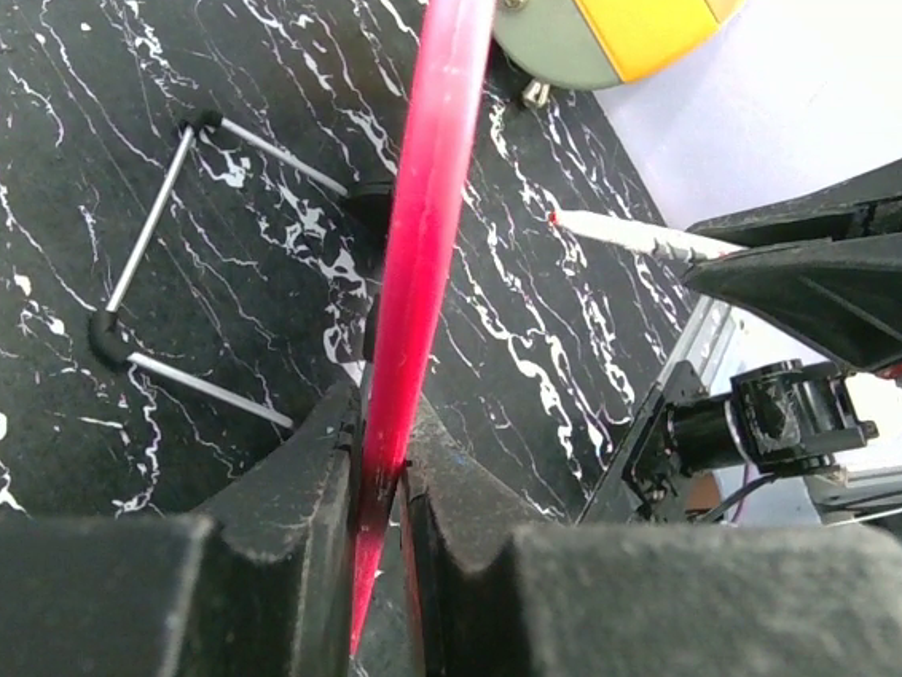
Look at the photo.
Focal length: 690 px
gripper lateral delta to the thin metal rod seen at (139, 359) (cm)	left by 10.8
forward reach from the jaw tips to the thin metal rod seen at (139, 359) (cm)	9.9
